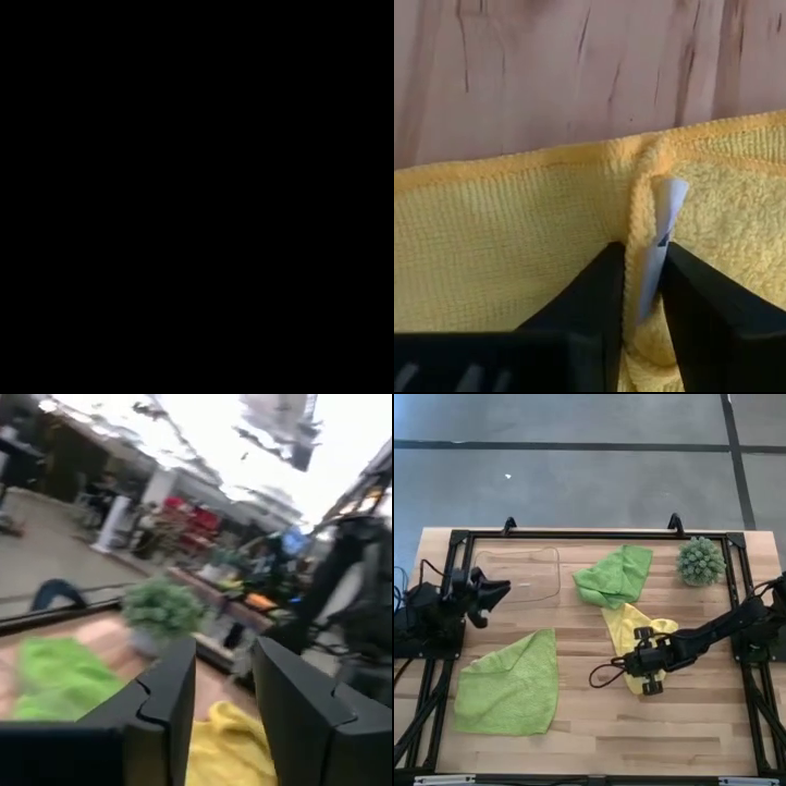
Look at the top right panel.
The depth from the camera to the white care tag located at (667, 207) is 103 millimeters.
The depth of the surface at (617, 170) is 108 millimeters.
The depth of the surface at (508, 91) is 107 millimeters.
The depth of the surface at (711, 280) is 76 millimeters.
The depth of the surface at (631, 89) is 112 millimeters.
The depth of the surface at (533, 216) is 107 millimeters.
